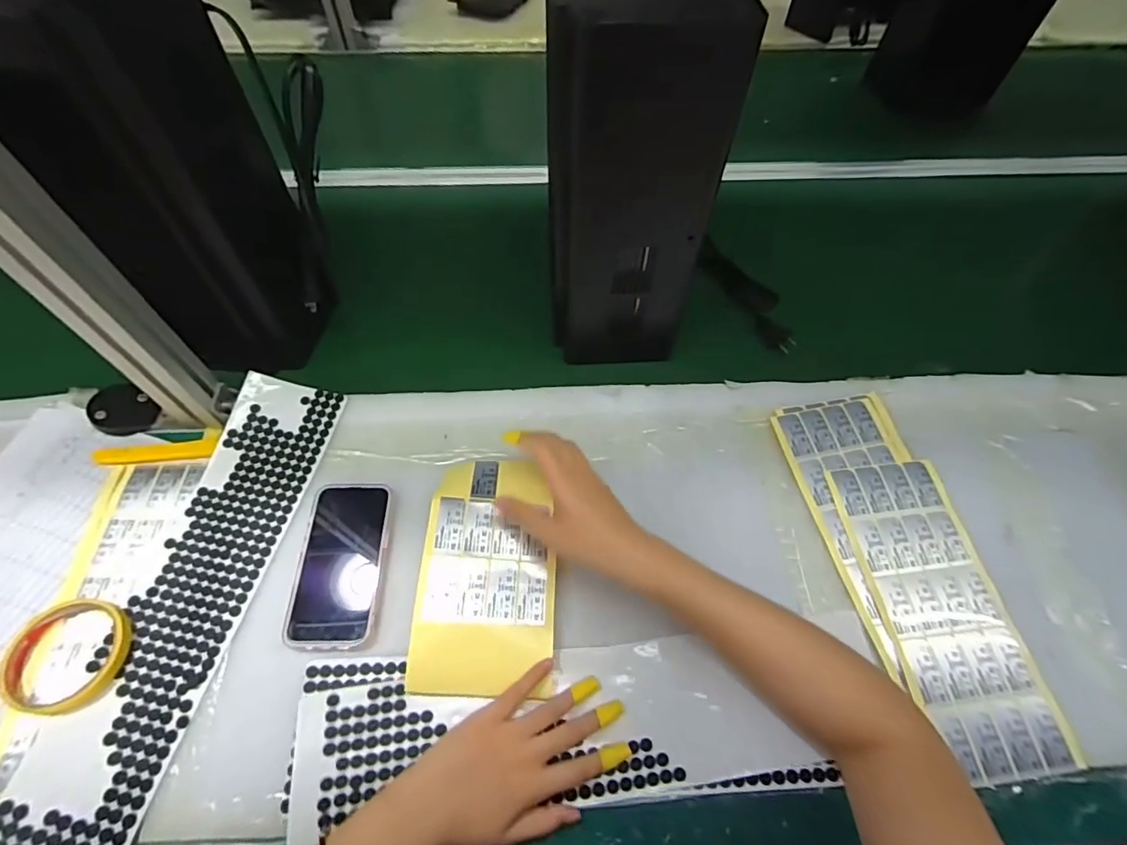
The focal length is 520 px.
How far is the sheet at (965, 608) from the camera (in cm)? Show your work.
Opposite edges: (862, 466), (1027, 778)
Physical size ≈ 32.7 cm
Apparent size = √((1027 − 862)² + (778 − 466)²) = 353 px
Depth = focal length × physical size ÷ apparent size = 520 × 32.7 ÷ 353 = 48.2 cm
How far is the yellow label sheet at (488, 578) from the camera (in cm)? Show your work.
Opposite edges: (487, 460), (478, 697)
Physical size ≈ 21.7 cm
Apparent size = √((487 − 478)² + (697 − 460)²) = 237 px
Depth = focal length × physical size ÷ apparent size = 520 × 21.7 ÷ 237 = 47.6 cm
